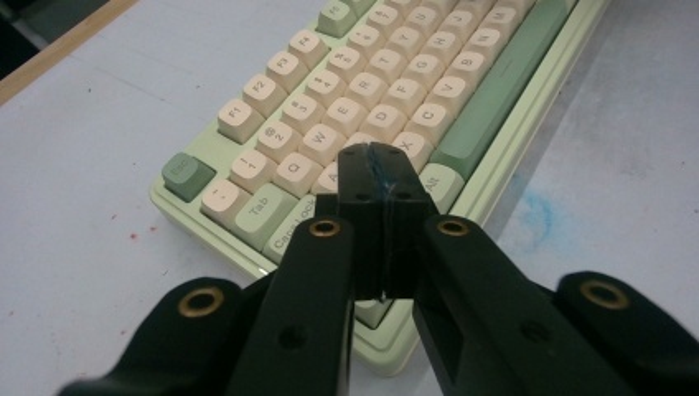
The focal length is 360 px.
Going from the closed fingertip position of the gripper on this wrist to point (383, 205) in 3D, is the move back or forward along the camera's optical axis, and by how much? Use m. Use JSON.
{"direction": "back", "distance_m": 0.027}

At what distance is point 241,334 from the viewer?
5.8 centimetres

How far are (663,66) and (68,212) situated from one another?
1.136ft

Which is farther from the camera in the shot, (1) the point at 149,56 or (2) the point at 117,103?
(1) the point at 149,56

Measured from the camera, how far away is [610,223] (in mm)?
148

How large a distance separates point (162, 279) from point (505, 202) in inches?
6.76

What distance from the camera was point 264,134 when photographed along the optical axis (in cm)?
16.8

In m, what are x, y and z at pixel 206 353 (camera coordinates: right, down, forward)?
(-0.020, 0.021, 0.049)

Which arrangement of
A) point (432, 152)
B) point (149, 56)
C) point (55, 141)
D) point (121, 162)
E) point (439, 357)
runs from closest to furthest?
point (439, 357) → point (432, 152) → point (121, 162) → point (55, 141) → point (149, 56)

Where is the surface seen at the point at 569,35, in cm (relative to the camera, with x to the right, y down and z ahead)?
(11.1, -8.2, 17.9)

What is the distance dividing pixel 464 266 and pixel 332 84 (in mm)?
137

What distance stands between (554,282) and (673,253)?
0.150 ft

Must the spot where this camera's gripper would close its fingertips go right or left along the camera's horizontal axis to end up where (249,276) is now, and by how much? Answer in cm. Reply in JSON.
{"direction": "left", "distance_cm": 4.6}

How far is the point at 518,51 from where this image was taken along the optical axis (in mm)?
170

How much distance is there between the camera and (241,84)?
9.82 inches

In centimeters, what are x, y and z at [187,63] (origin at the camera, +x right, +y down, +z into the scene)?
(-12.8, -10.6, 27.9)

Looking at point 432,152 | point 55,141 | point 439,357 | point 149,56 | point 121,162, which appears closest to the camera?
point 439,357

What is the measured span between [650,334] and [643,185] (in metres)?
0.13

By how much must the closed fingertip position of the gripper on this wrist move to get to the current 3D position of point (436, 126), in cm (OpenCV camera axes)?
(3.3, -2.7, 4.9)

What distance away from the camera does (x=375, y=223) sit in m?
0.08

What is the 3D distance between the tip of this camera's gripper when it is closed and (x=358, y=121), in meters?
0.07

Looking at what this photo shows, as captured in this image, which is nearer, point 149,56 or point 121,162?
point 121,162

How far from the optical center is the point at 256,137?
177 mm

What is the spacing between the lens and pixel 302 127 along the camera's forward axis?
0.559ft

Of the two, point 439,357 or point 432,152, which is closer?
point 439,357

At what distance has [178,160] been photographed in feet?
0.54

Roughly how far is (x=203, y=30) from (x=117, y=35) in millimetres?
96
